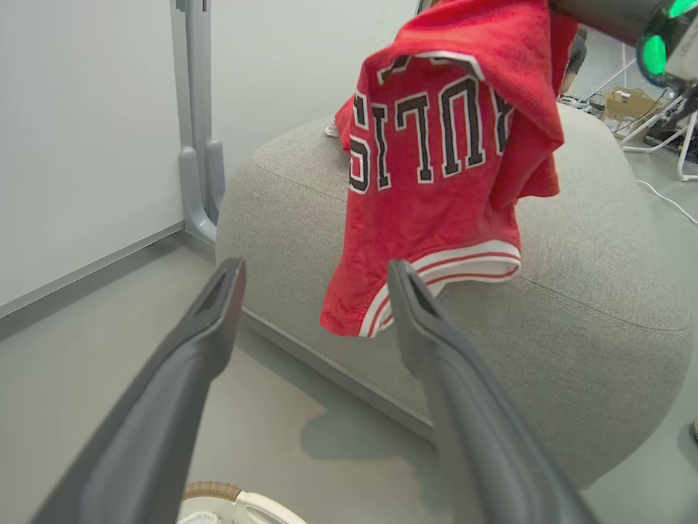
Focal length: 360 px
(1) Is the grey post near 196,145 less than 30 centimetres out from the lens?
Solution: No
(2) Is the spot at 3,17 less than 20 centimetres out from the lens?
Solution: No
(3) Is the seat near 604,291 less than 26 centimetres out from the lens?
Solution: No
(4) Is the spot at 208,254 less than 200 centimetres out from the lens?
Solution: Yes
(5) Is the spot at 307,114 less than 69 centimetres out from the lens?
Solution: No
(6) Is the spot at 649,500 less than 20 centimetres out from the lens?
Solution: No
